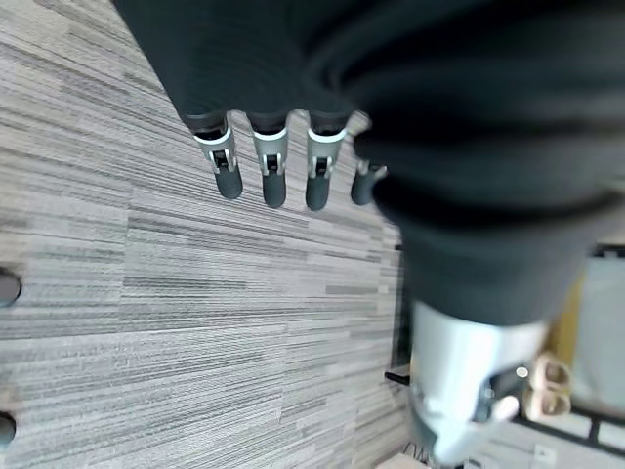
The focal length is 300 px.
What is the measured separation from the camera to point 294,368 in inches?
34.42

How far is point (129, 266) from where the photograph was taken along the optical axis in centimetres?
56.7

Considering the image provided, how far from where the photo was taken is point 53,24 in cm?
46.9

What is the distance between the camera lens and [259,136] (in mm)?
129

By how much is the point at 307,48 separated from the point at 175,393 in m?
0.737

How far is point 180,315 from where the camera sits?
64.1 centimetres

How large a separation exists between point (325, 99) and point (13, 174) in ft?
1.963

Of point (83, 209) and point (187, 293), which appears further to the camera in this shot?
point (187, 293)

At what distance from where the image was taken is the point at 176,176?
61.6 centimetres

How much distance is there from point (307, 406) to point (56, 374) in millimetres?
630

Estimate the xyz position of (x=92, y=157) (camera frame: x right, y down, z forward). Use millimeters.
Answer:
(-385, -161, 519)

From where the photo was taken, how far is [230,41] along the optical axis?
0.203 feet

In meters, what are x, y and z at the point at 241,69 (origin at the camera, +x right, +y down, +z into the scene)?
(-0.018, -0.041, 0.069)

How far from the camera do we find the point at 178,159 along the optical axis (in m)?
0.617

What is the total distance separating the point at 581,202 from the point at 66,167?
64.8 cm

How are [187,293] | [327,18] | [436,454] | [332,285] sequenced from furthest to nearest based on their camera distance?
1. [332,285]
2. [187,293]
3. [436,454]
4. [327,18]

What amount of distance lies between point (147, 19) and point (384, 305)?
3.889 ft

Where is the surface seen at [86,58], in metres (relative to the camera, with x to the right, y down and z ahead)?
(-0.387, -0.324, 0.503)

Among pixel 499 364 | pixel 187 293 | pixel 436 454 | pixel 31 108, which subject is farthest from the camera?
pixel 187 293

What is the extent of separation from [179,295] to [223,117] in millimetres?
614

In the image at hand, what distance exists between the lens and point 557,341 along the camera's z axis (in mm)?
1042

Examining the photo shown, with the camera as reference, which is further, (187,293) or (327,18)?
(187,293)

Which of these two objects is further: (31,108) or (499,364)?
(31,108)
